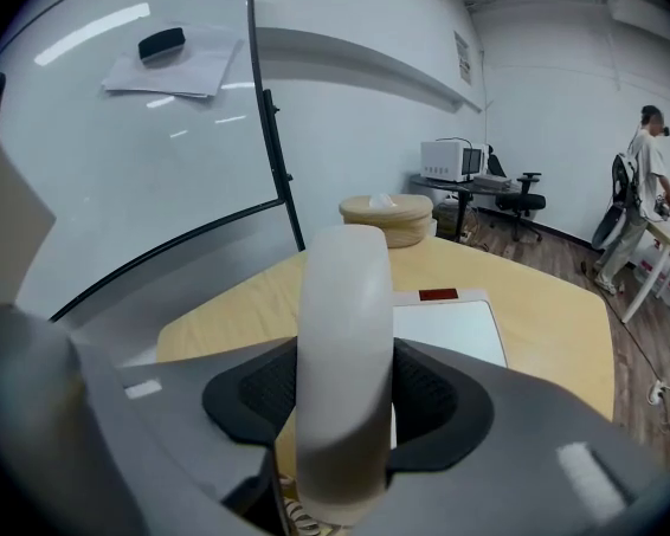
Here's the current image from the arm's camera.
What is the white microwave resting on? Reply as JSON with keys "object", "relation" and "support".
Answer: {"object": "white microwave", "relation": "on", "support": "dark desk"}
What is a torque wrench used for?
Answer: It tightens a nut or bolt to a set torque.
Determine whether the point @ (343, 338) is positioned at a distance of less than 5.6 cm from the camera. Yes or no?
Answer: No
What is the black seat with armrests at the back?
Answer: An office chair
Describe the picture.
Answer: A gripper holds a smooth white object over a light wooden table in a room with a whiteboard, an office chair and a person standing at the right.
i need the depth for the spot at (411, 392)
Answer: About 6.8 cm
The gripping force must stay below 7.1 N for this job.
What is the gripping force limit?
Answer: 7.1 N
